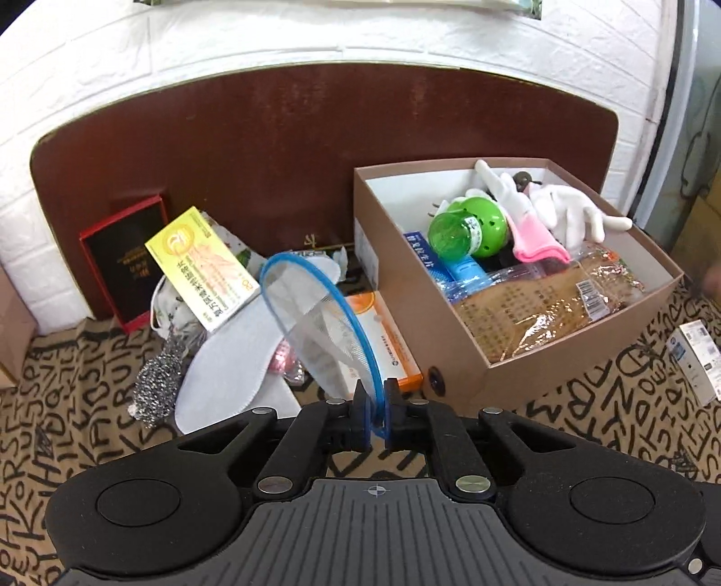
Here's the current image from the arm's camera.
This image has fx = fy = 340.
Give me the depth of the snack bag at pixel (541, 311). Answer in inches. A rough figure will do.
10
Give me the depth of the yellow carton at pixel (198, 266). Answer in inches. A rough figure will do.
11
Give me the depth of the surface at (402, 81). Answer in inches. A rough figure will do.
12
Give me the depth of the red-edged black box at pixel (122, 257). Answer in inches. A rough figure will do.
11
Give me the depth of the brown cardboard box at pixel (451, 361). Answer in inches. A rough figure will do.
9
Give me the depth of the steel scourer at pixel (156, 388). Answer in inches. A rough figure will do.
9
